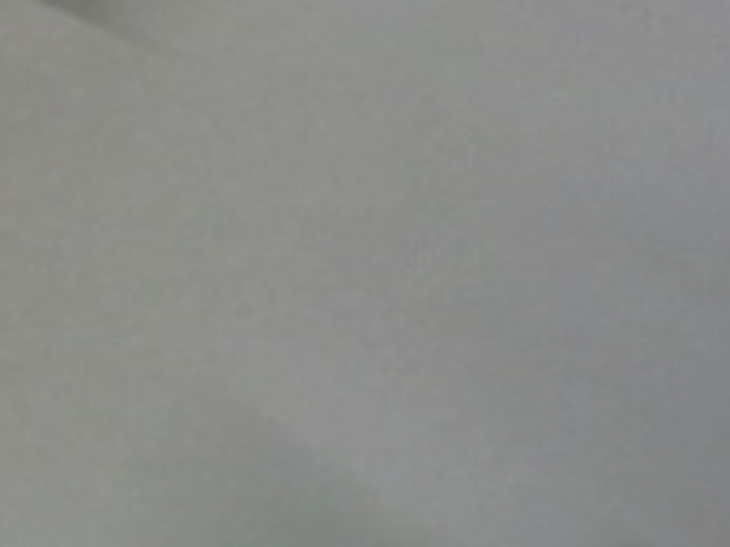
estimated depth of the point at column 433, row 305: 160 mm
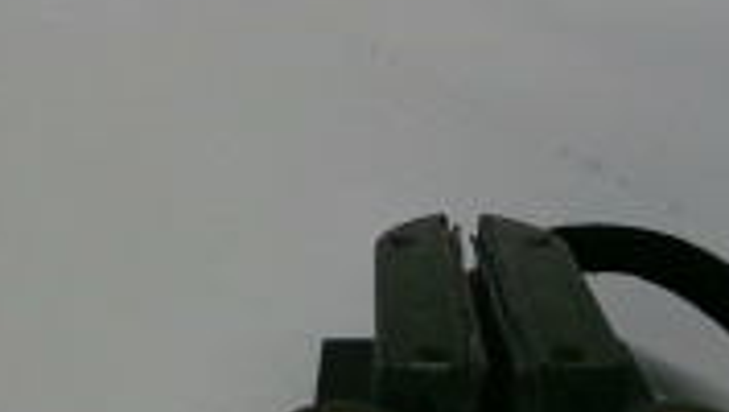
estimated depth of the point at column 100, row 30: 181 mm
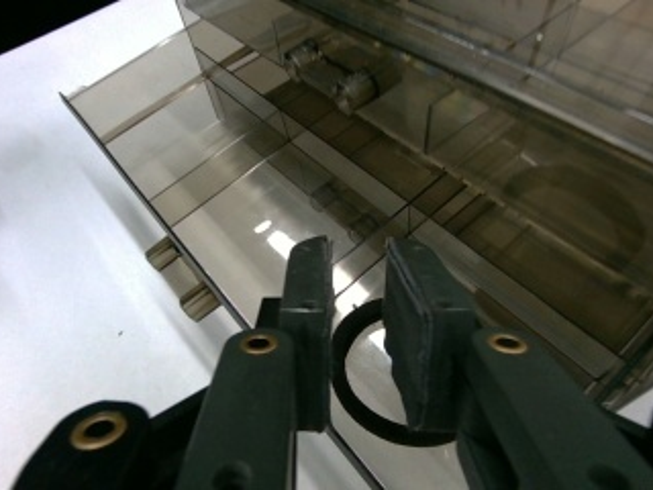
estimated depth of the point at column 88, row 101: 200 mm
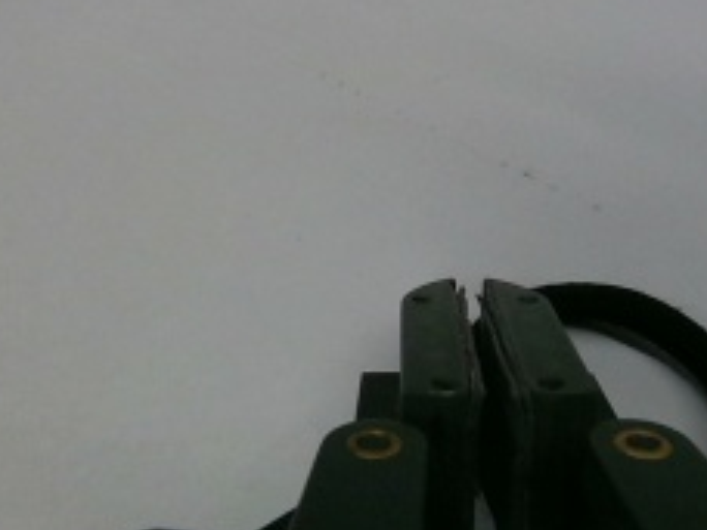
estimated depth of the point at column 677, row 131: 132 mm
